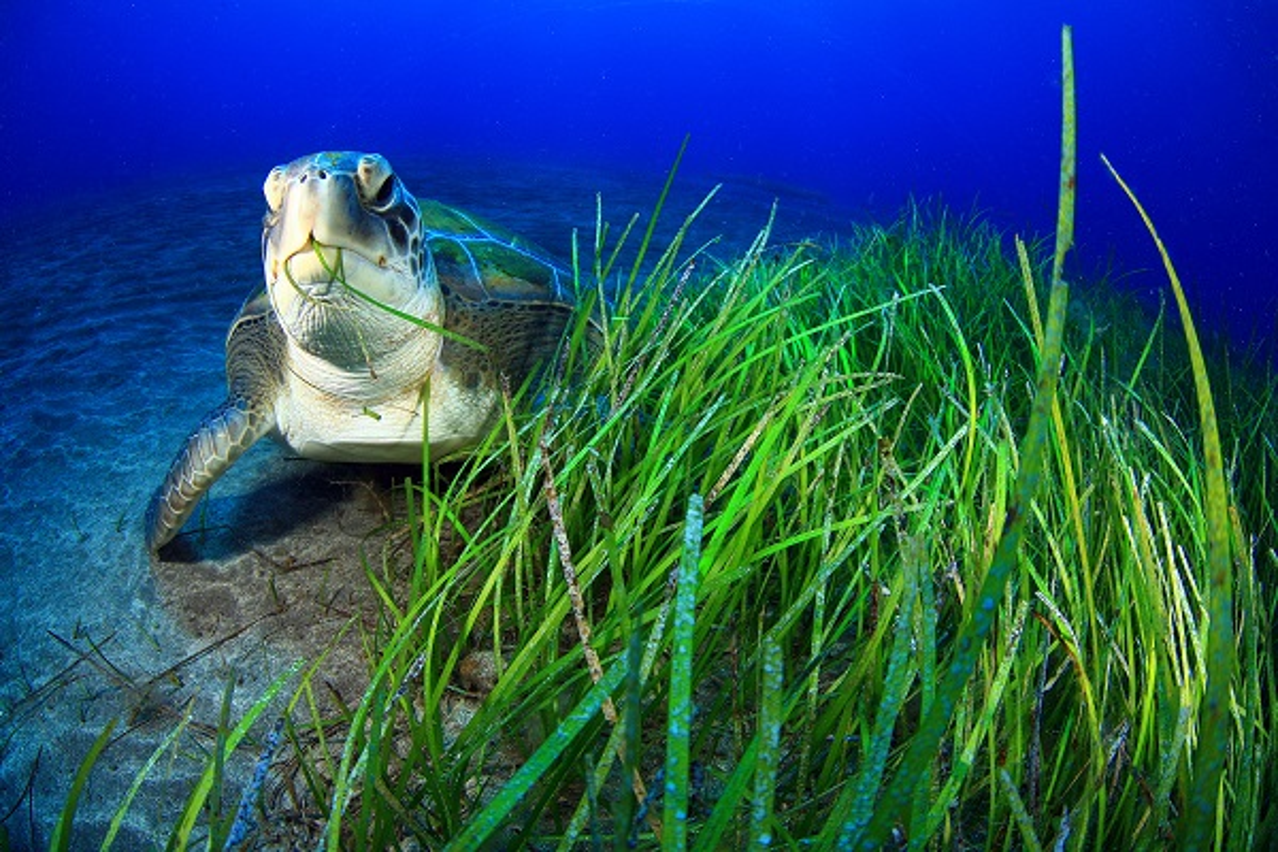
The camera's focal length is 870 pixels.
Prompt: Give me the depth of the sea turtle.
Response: 78.9 cm

